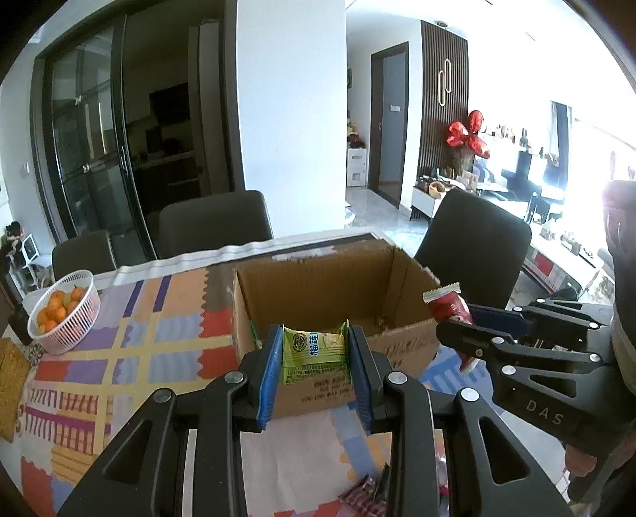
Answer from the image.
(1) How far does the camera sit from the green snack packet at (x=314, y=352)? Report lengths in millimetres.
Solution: 110 mm
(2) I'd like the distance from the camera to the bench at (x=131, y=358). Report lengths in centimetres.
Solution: 32.9 cm
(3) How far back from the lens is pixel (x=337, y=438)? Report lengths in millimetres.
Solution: 252 mm
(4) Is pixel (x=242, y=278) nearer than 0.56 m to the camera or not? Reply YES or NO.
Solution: YES
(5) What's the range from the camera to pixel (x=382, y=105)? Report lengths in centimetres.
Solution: 276.9 cm
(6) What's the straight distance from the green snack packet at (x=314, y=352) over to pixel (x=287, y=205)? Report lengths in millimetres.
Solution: 1352 mm
